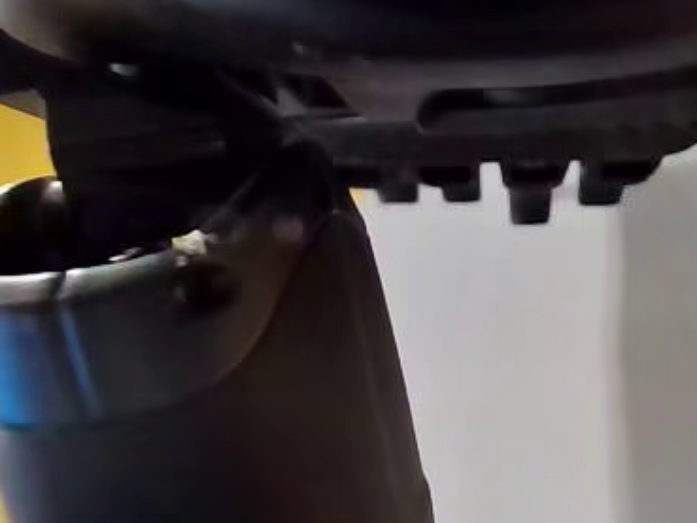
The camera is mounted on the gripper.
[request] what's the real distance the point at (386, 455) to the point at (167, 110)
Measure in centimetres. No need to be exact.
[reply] 5 centimetres.
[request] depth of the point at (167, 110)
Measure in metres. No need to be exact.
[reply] 0.07 metres.
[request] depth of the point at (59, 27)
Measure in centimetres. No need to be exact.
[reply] 7 centimetres.
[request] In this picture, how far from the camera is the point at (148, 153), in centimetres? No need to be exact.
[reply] 7 centimetres.
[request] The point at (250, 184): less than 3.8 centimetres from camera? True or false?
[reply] False.
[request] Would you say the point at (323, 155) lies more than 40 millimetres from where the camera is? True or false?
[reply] True.
